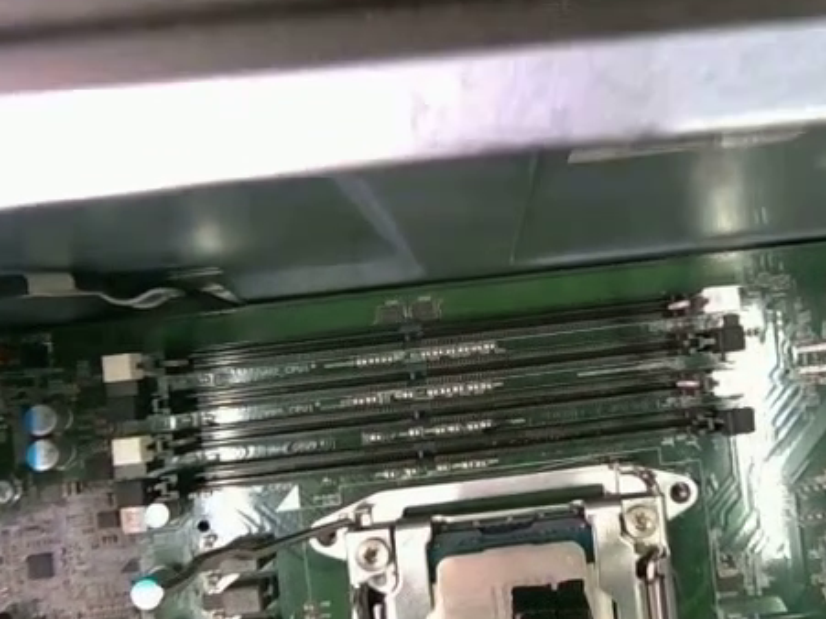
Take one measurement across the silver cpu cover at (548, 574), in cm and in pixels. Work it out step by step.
True size ≈ 8.3 cm
Edges: (349, 579), (670, 571)
Size in pixels = √((670 − 349)² + (579 − 571)²) = 321 px
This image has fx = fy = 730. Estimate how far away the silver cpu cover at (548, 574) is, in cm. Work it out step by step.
Distance = focal length × true size / size in pixels = 730 × 8.3 / 321 = 18.9 cm
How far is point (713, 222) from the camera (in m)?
0.157
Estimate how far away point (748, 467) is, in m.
0.196
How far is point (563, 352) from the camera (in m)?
0.193
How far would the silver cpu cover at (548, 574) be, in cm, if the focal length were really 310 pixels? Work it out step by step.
Distance = focal length × true size / size in pixels = 310 × 8.3 / 321 = 8.0 cm
